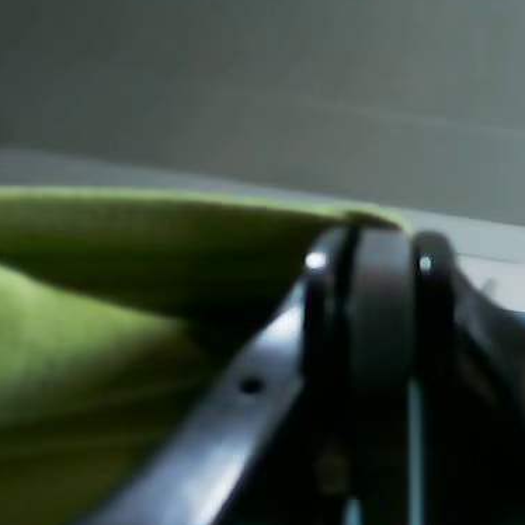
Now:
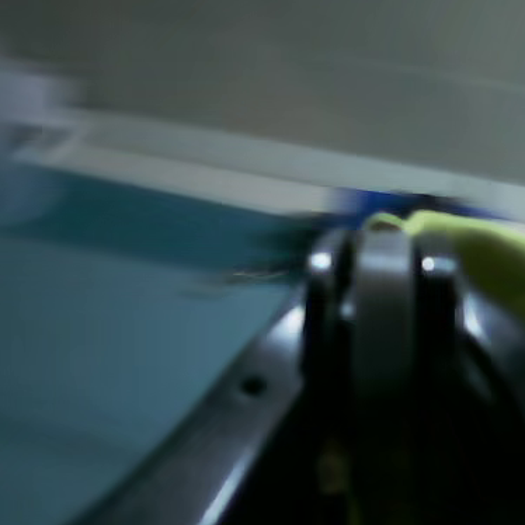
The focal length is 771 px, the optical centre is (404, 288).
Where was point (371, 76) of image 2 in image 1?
[274, 110]
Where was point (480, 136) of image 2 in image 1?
[387, 167]
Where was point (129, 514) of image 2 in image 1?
on the gripper
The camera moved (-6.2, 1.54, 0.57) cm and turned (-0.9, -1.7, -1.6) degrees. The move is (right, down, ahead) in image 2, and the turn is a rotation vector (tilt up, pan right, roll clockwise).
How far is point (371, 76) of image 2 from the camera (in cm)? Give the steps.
In image 1: (274, 110)
Lens distortion: small
With the camera's turn undone = (274, 110) rotated by (0.9, 1.7, 1.6) degrees = (302, 95)
Shift in x = 302 - 371 = -69 px
Pixels from centre = 302 - 404 = -102 px
Depth = (focal length × move right - pixels from centre × move ahead) / shift = (771 × (-6.2) - (-102) × 0.57) / (-69) = (-4780.2 - (-58.14)) / (-69) = -4722.06 / (-69) = 68.4 cm
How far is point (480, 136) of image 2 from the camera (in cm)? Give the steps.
In image 1: (387, 167)
Lens distortion: small
With the camera's turn undone = (387, 167) rotated by (0.9, 1.7, 1.6) degrees = (413, 154)
Shift in x = 413 - 480 = -67 px
Pixels from centre = 413 - 404 = 9 px
Depth = (focal length × move right - pixels from centre × move ahead) / shift = (771 × (-6.2) - 9 × 0.57) / (-67) = (-4780.2 - 5.13) / (-67) = -4785.33 / (-67) = 71.4 cm
